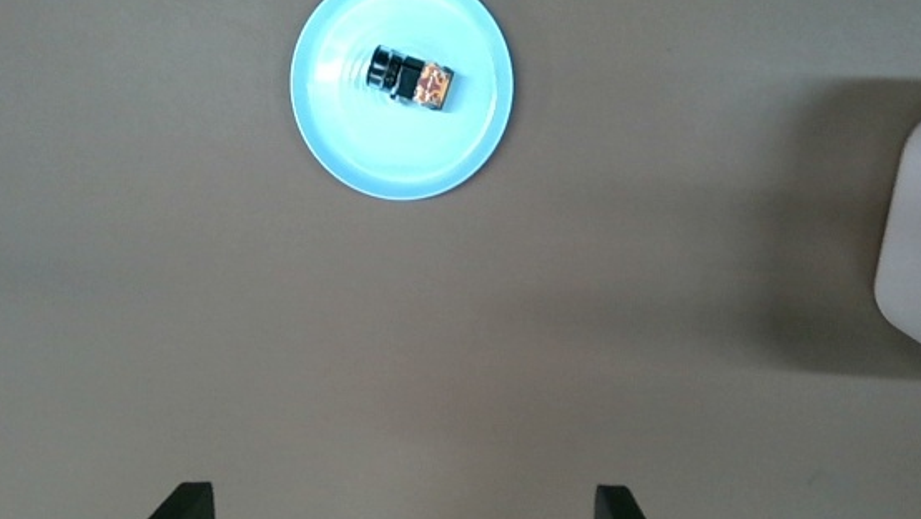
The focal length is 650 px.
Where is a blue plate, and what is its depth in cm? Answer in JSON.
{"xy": [391, 148], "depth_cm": 55.6}
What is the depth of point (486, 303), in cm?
58.9
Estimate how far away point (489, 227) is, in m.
0.57
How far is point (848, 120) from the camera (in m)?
0.53
